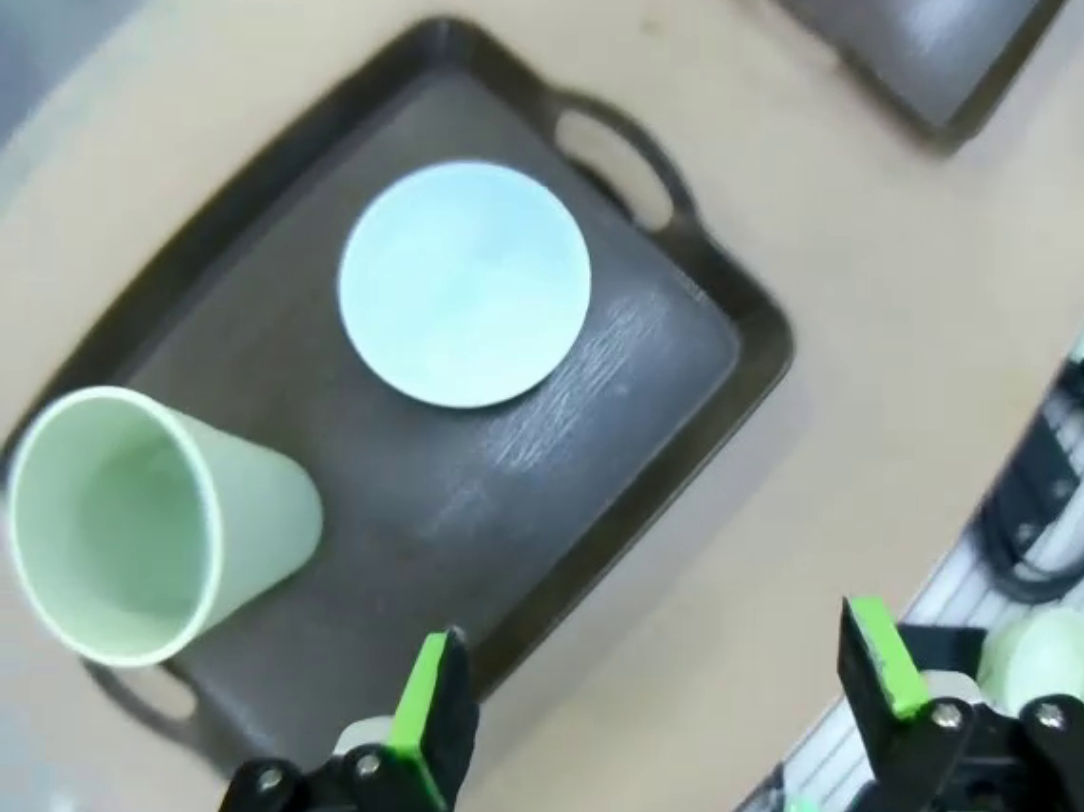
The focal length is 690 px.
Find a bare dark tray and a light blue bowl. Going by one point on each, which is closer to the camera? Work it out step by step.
Bare dark tray: at (476, 520), depth ≈ 34.3 cm
Light blue bowl: at (466, 269), depth ≈ 30.5 cm
Depths: 30.5 < 34.3
Closer to the camera: light blue bowl
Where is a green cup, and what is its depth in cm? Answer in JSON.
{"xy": [154, 520], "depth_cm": 25.5}
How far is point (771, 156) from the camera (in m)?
0.398
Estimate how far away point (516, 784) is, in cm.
32.8
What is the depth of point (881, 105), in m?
0.416
